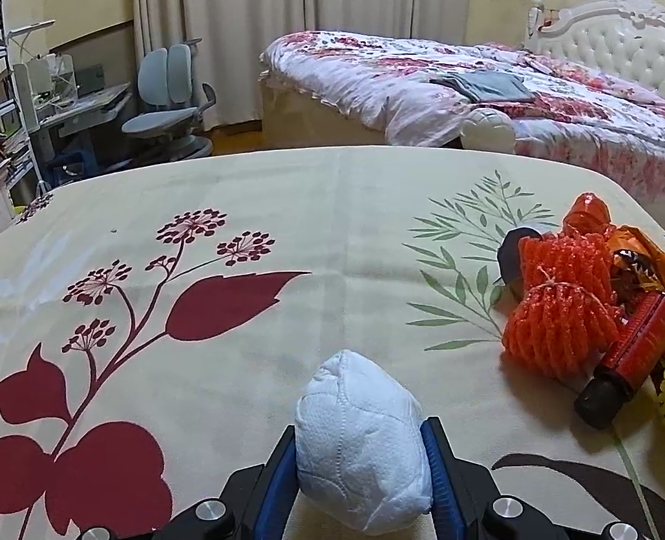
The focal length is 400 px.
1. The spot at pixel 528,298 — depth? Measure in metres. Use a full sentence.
The spot at pixel 528,298 has a depth from the camera of 0.156 m.
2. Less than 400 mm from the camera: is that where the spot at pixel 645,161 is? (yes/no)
no
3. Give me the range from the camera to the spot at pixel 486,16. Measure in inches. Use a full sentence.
From the viewpoint of this photo, the spot at pixel 486,16 is 105.3 in away.
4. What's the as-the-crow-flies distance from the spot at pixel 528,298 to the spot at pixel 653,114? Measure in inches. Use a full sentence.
The 3D distance between the spot at pixel 528,298 and the spot at pixel 653,114 comes to 67.8 in.
